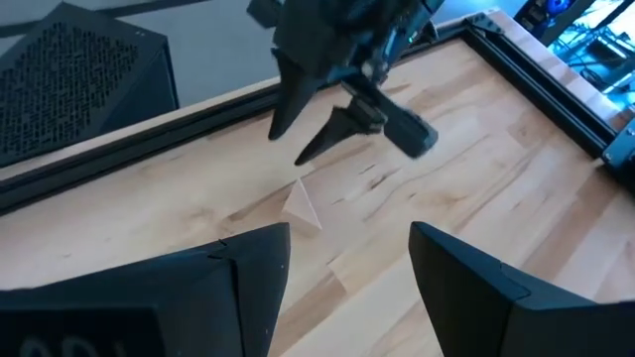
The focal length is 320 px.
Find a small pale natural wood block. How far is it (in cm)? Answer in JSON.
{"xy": [299, 214], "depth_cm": 30.6}
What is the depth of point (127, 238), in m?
0.28
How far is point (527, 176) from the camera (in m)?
0.46
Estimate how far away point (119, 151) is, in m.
0.30
